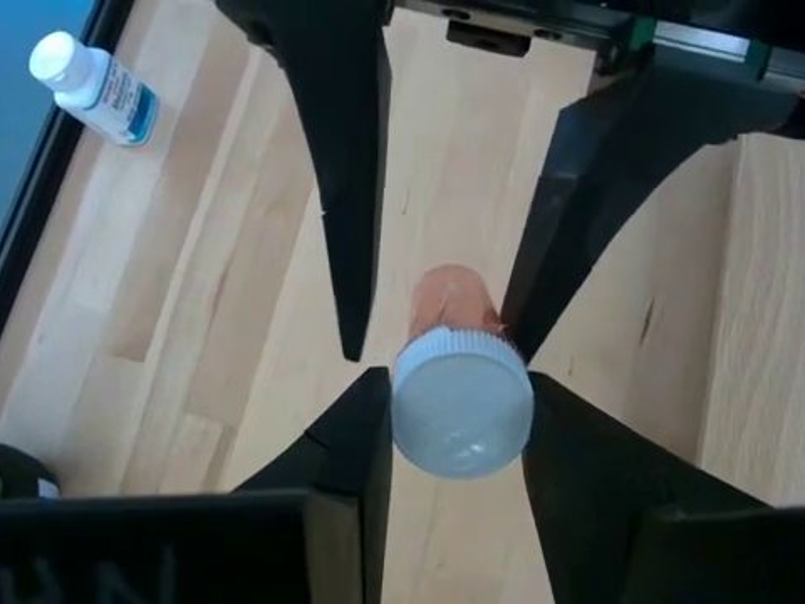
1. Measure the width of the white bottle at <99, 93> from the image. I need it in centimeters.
roughly 5.3 centimeters
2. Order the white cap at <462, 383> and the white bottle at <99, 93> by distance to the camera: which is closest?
The white cap, by the look of it.
